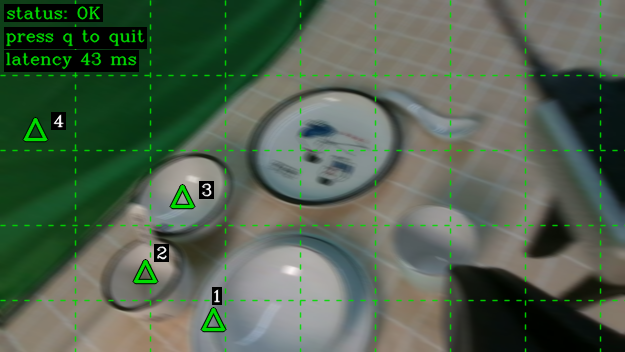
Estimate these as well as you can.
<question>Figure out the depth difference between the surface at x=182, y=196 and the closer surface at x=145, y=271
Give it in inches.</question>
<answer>~3 inches</answer>
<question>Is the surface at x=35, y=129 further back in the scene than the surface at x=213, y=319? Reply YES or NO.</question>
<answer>YES</answer>
